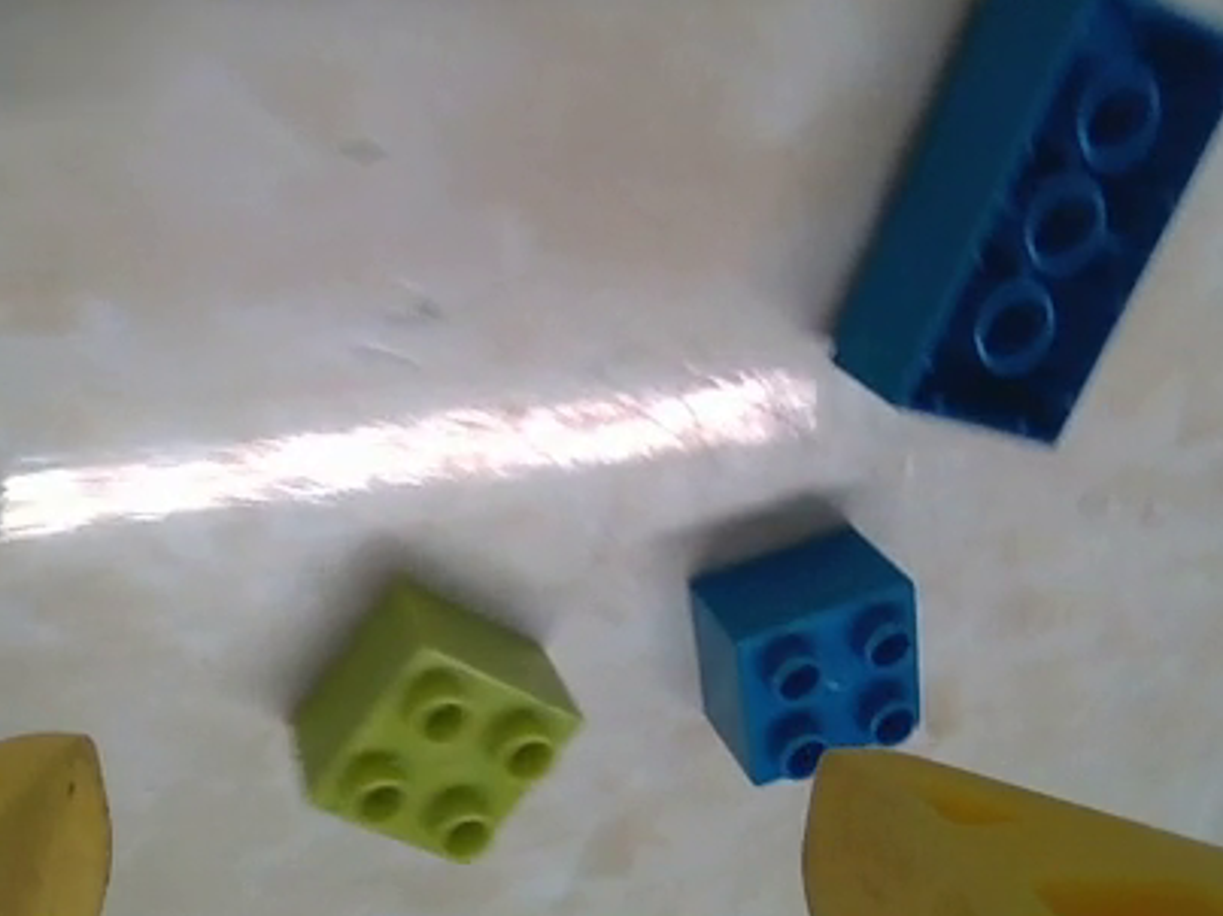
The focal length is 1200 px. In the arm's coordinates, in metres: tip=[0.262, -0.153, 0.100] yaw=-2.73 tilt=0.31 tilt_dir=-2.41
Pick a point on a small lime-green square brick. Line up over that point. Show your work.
Small lime-green square brick: at (435, 714)
Spot straight below the gripper: (286, 398)
Offset right in the picture ~ 0.018 m
Offset up in the picture ~ -0.045 m
Picture right, in the arm's axes = (cos(yaw), sin(yaw)) = (cos(-2.73), sin(-2.73)) = (-0.916, -0.400)
Picture up, in the arm's axes = (-sin(yaw), cos(yaw)) = (0.400, -0.916)
Move = offset right * picture right + offset up * picture up = 0.018 * (-0.916, -0.400) + (-0.045) * (0.400, -0.916) = (-0.034, 0.034) m
New position = tip + move = (0.262, -0.153) + (-0.034, 0.034) = (0.228, -0.119) m
Length of the move = sqrt((-0.034)**2 + 0.034**2) = 0.048 m
Lined up to begin with (within 0.02 m)? 0.048 >= 0.02, so no
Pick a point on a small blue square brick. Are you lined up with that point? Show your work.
Small blue square brick: at (811, 656)
Spot straight below the gripper: (286, 398)
Offset right in the picture ~ 0.078 m
Offset up in the picture ~ -0.045 m
Picture right, in the arm's axes = (cos(yaw), sin(yaw)) = (cos(-2.73), sin(-2.73)) = (-0.916, -0.400)
Picture up, in the arm's axes = (-sin(yaw), cos(yaw)) = (0.400, -0.916)
Move = offset right * picture right + offset up * picture up = 0.078 * (-0.916, -0.400) + (-0.045) * (0.400, -0.916) = (-0.089, 0.010) m
New position = tip + move = (0.262, -0.153) + (-0.089, 0.010) = (0.173, -0.143) m
Length of the move = sqrt((-0.089)**2 + 0.010**2) = 0.090 m
Lined up (within 0.02 m)? 0.090 >= 0.02, so no
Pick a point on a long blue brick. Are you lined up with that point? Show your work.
Long blue brick: at (1045, 192)
Spot straight below the gripper: (286, 398)
Offset right in the picture ~ 0.103 m
Offset up in the picture ~ 0.029 m
Picture right, in the arm's axes = (cos(yaw), sin(yaw)) = (cos(-2.73), sin(-2.73)) = (-0.916, -0.400)
Picture up, in the arm's axes = (-sin(yaw), cos(yaw)) = (0.400, -0.916)
Move = offset right * picture right + offset up * picture up = 0.103 * (-0.916, -0.400) + 0.029 * (0.400, -0.916) = (-0.083, -0.068) m
New position = tip + move = (0.262, -0.153) + (-0.083, -0.068) = (0.179, -0.221) m
Length of the move = sqrt((-0.083)**2 + (-0.068)**2) = 0.107 m
Lined up (within 0.02 m)? 0.107 >= 0.02, so no
